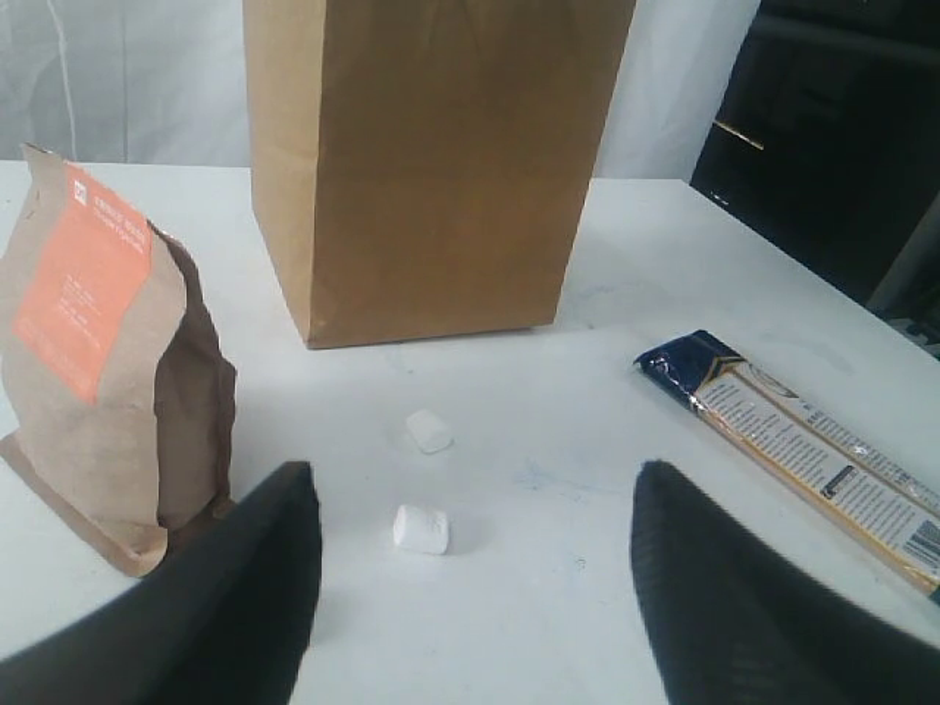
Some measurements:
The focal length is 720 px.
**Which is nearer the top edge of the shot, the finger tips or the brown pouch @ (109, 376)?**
the brown pouch @ (109, 376)

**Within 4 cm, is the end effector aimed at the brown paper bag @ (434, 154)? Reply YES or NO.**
YES

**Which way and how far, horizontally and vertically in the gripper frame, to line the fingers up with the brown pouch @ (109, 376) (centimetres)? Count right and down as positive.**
(-14.8, 5.4)

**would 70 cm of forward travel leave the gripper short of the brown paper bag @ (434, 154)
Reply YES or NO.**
NO

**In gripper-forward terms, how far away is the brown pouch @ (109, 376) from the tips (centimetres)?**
17.0

